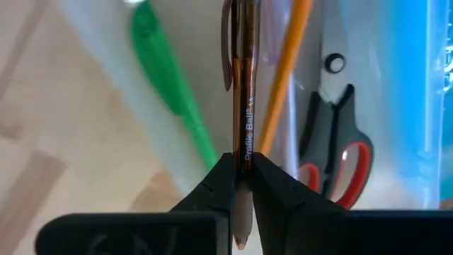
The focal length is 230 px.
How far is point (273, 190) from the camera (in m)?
0.070
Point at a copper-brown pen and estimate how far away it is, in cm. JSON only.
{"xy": [239, 74], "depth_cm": 8.6}
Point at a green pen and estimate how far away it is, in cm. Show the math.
Location: (164, 73)
Edges: (159, 94), (187, 80)
Size in the image = sqrt((187 - 159)^2 + (94 - 80)^2) = 31 px
Real size ≈ 1.5 cm
Distance from the camera = focal length * real size / size in the image = 230 * 1.5 / 31 = 11.1 cm
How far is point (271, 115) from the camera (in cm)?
12.8
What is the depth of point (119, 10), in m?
0.104
